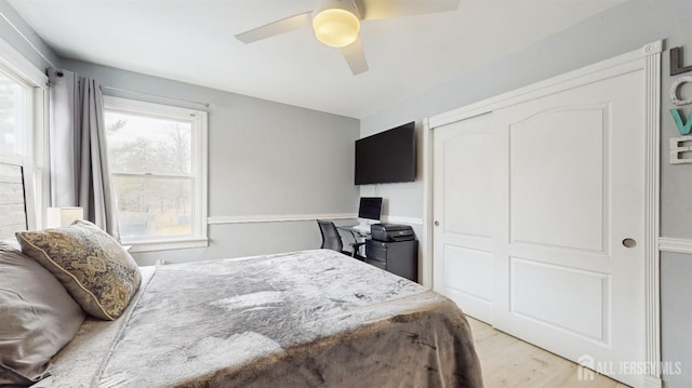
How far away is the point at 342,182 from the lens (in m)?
4.18

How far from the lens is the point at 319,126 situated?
157 inches

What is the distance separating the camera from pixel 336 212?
163 inches

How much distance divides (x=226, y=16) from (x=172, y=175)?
194cm

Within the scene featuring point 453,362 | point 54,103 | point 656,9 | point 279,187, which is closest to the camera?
point 453,362

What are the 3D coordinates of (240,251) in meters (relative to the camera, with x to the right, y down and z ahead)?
(-1.36, 0.74, 3.39)

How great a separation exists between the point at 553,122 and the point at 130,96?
402cm

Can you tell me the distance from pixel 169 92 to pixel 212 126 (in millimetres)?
549

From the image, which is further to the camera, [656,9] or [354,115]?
[354,115]

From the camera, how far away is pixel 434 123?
10.1 feet

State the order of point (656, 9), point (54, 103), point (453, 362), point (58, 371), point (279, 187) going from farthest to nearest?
point (279, 187) → point (54, 103) → point (656, 9) → point (453, 362) → point (58, 371)

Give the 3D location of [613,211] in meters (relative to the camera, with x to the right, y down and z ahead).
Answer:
(1.82, 0.12, 1.79)

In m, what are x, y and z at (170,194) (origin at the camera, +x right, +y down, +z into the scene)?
(-2.05, 0.00, 3.07)

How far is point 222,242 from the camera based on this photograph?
328 cm

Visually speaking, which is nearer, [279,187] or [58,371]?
[58,371]

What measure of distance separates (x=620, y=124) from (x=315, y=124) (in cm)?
322

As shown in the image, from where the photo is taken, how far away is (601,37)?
1.86 m

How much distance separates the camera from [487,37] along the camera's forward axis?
2139 mm

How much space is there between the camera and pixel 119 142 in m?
2.81

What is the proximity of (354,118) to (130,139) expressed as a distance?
9.63ft

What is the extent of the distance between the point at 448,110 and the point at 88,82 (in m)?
3.60

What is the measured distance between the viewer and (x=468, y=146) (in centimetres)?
278

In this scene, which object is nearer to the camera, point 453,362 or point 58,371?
point 58,371
